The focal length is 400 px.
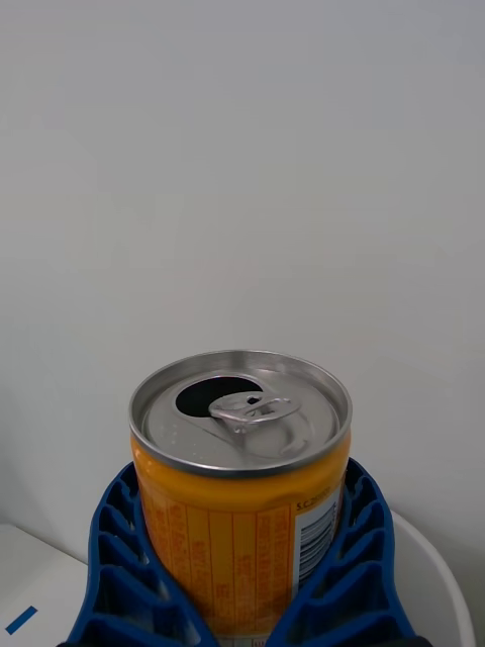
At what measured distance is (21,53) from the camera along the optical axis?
13.45 inches

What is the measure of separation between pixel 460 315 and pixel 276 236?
0.120 metres

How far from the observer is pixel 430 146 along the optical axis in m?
0.202

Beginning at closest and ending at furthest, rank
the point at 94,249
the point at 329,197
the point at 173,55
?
the point at 329,197, the point at 173,55, the point at 94,249

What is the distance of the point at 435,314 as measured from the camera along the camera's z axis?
0.736 ft

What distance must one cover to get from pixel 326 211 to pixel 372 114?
5.6 cm

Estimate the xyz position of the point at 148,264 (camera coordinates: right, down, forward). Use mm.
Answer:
(-78, -50, 332)

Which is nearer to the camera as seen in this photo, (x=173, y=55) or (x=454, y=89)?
(x=454, y=89)

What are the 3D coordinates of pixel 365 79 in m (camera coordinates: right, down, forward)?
(0.067, -0.131, 0.210)

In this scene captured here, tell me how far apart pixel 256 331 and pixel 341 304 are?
69 millimetres

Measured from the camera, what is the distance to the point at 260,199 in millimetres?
261

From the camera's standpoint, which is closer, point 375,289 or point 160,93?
point 375,289

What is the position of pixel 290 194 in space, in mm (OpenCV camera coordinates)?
(31, -82, 249)

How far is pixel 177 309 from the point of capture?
1.083ft

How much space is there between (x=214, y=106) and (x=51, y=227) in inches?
8.53

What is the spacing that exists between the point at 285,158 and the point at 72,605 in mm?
621

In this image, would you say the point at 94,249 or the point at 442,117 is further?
the point at 94,249

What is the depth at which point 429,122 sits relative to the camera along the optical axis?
200 millimetres

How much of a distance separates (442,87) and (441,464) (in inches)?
8.38

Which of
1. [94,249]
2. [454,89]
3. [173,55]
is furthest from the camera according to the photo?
[94,249]

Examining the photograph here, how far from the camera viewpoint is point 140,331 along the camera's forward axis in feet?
1.189

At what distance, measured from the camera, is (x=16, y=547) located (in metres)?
0.671

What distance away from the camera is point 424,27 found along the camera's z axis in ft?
0.635
